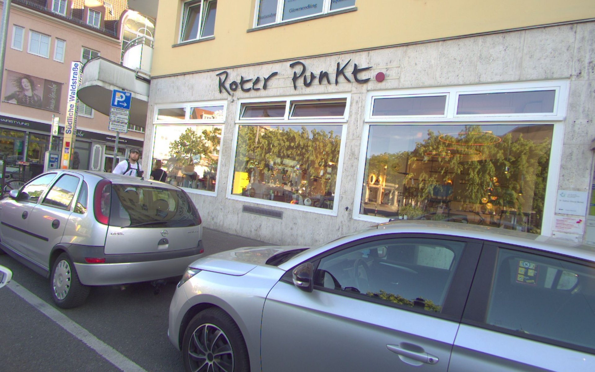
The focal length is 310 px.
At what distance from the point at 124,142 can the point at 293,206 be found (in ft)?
76.5

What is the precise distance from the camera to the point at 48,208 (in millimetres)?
3541

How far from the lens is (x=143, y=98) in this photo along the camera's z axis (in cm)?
1014

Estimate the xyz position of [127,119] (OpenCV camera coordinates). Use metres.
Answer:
(-4.25, -1.79, 7.59)

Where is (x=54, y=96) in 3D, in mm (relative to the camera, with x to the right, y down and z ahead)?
(-17745, -6799, 22204)

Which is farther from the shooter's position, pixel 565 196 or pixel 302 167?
pixel 302 167

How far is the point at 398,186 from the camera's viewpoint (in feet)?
37.0

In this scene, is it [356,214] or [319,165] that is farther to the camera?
[319,165]

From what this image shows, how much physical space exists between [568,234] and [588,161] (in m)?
1.09

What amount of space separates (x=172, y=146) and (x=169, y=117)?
0.98 m

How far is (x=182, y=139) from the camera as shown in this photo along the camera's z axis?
11135 millimetres

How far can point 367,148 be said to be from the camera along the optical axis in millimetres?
6366

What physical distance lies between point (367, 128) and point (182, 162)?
21.2ft

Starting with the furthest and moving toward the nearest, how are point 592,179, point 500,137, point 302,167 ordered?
point 302,167, point 500,137, point 592,179

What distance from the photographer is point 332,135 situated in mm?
13053

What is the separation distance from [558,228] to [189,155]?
10.7m

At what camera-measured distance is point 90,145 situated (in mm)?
23989

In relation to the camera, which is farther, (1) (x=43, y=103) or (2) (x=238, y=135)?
(1) (x=43, y=103)

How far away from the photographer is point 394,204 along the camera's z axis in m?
11.3

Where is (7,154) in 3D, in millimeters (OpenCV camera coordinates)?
(-22846, -3023, 23968)

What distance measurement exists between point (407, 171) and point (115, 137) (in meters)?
23.4

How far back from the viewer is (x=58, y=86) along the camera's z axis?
22.3 m

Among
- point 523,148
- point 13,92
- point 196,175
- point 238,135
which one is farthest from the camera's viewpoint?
point 13,92
